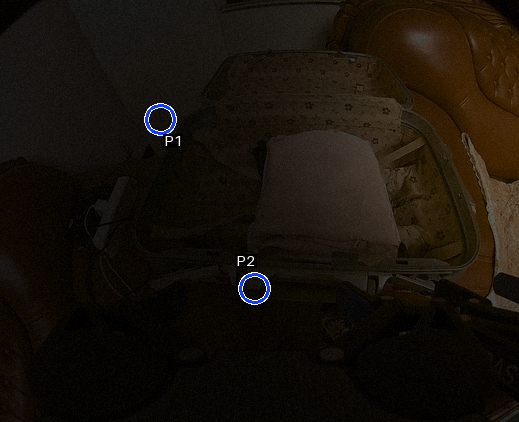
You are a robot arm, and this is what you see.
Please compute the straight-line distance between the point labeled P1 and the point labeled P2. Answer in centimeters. around 134.2 centimetres
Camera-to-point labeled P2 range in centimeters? around 23.4 centimetres
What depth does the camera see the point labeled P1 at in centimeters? around 117.1 centimetres
